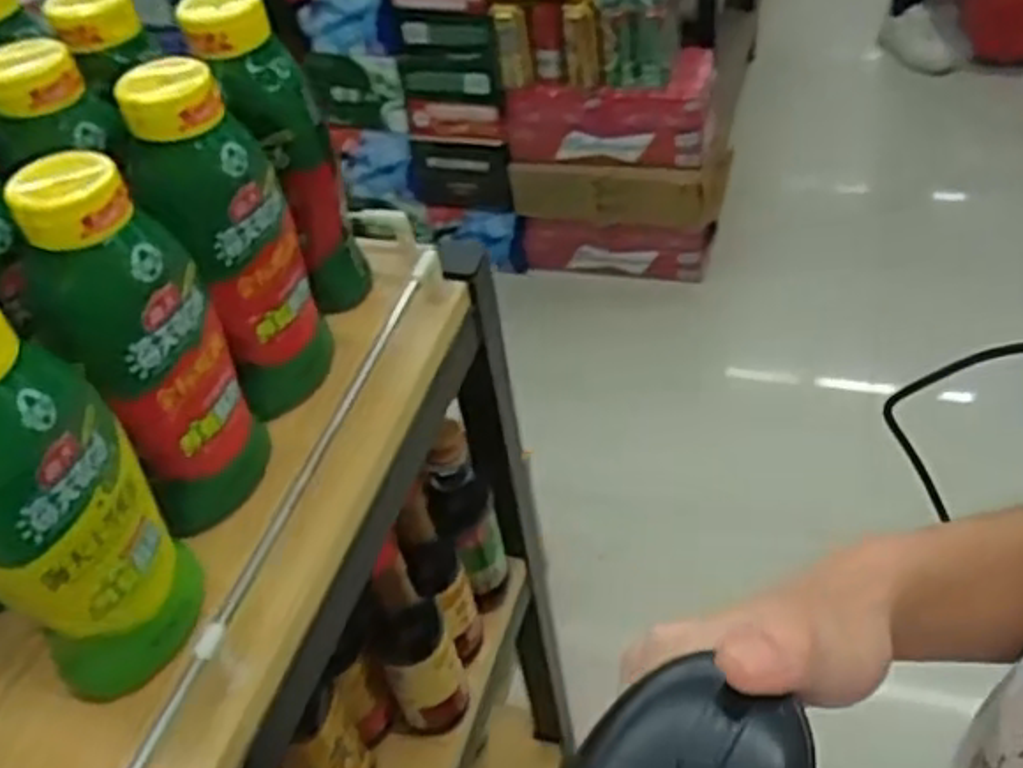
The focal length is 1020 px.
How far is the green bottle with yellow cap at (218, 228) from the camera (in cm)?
66.0
